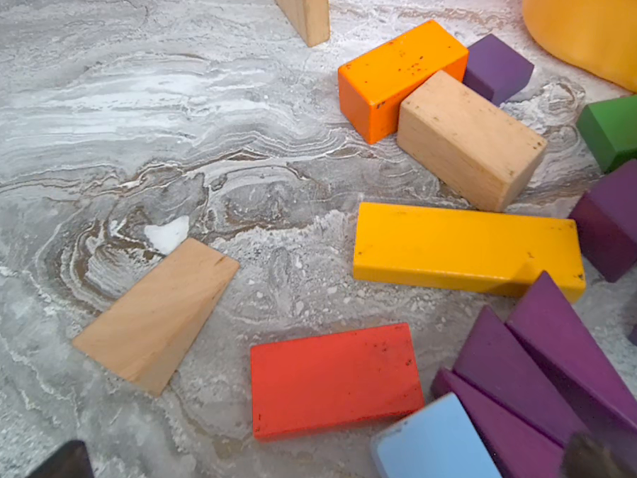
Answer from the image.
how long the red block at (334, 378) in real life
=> That's around 60 mm.
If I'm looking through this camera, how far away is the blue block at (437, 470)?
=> About 141 mm.
